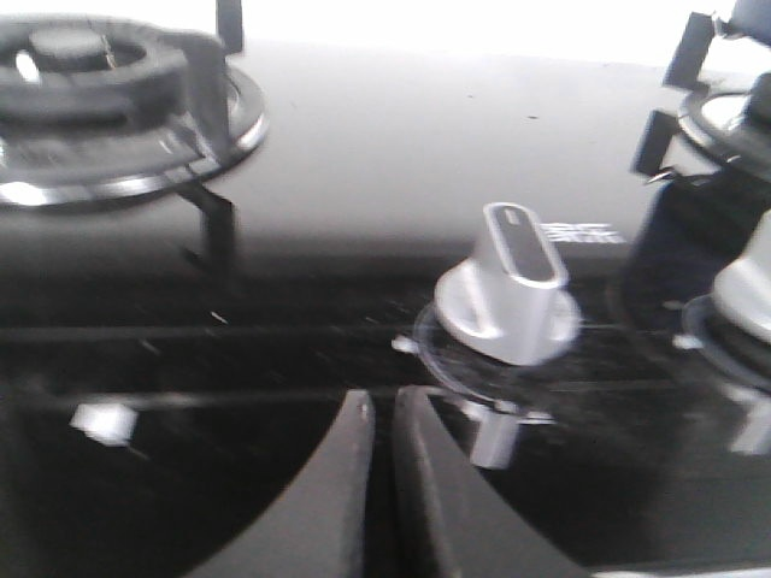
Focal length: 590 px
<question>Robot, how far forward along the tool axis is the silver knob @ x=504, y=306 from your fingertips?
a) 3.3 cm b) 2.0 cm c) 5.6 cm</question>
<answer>c)</answer>
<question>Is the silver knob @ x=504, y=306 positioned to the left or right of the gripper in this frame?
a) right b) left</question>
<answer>a)</answer>
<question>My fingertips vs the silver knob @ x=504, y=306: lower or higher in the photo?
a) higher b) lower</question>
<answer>b)</answer>
